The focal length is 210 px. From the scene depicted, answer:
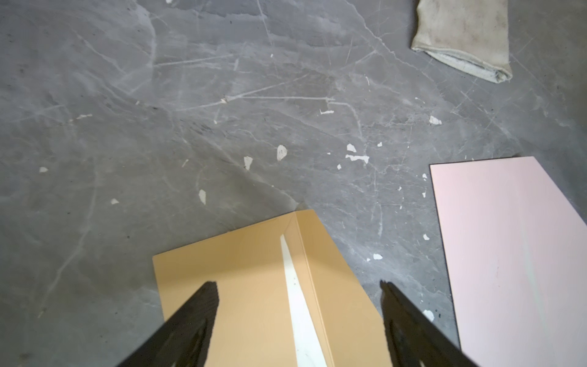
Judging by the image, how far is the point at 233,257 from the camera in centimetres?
15.9

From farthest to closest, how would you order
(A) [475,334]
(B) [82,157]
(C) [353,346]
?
1. (A) [475,334]
2. (C) [353,346]
3. (B) [82,157]

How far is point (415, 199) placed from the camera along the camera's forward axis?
19.8cm

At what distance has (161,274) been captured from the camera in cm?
14.7

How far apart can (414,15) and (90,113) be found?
1.050 ft

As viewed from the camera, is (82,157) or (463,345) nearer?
(82,157)

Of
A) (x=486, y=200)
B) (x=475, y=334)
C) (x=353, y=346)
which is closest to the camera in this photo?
(x=353, y=346)

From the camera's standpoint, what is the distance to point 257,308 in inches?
6.22

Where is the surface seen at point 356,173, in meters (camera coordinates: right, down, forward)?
(0.056, -0.004, 0.189)

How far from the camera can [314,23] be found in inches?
7.92

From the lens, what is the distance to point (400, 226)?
191mm

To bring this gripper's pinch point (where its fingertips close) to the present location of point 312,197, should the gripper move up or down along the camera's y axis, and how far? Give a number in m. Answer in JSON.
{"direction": "up", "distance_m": 0.035}

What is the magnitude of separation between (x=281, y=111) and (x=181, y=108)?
82 mm

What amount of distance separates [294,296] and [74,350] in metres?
0.147

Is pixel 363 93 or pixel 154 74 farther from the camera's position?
pixel 363 93

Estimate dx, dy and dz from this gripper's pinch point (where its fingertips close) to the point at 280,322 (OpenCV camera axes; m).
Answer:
(-0.012, 0.056, 0.065)

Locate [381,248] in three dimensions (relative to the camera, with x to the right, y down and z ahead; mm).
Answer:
(78, 60, 185)

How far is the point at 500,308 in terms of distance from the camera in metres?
0.201

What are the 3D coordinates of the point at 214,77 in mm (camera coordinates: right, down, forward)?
(-69, -80, 175)

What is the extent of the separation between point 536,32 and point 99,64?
19.22 inches

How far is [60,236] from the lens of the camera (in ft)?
0.456

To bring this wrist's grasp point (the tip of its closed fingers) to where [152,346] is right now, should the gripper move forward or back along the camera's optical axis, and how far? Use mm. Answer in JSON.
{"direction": "back", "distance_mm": 34}

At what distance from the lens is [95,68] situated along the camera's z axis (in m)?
0.157

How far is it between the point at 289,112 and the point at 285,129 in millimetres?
15

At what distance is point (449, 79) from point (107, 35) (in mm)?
327

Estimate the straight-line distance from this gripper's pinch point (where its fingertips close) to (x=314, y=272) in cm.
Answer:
8.0

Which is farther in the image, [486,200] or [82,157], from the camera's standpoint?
[486,200]
